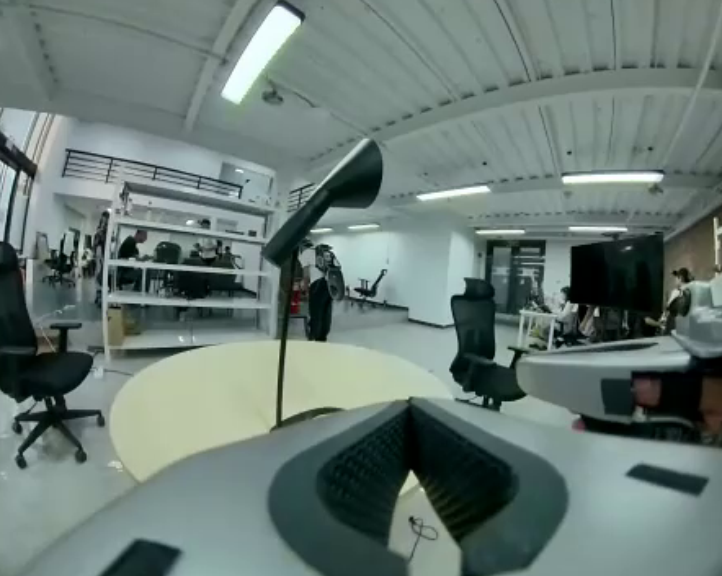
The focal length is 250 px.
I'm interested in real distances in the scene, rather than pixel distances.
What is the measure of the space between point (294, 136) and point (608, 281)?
14.084ft

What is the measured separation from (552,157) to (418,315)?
13.704ft

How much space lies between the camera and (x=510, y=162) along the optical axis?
2864 millimetres

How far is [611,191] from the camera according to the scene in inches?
104.69

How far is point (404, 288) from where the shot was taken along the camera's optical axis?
5.894m

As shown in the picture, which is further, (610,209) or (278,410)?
(610,209)

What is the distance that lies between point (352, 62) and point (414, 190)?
3171 millimetres

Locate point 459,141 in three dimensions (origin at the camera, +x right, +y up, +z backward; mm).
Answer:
(1209, 1901, -2688)

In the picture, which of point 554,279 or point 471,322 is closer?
point 471,322

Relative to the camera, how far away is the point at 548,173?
2.864m

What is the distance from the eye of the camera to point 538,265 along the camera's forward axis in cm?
428.3

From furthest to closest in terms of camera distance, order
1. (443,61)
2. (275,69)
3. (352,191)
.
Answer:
(275,69)
(443,61)
(352,191)

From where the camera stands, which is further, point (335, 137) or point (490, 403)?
point (335, 137)

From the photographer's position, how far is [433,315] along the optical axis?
17.535 feet

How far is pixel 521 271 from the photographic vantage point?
451.1 cm

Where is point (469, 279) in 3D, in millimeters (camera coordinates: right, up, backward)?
(859, 62, -1834)

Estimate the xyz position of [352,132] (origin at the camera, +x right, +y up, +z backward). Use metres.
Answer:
(-0.174, 2.002, -2.900)

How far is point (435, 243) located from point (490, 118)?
324.5 centimetres

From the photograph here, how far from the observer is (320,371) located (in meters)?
0.942

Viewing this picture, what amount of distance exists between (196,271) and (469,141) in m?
3.848

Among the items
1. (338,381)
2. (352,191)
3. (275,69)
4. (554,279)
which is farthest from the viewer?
(554,279)

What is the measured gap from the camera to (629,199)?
2660 mm

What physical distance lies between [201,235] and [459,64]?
3.201m
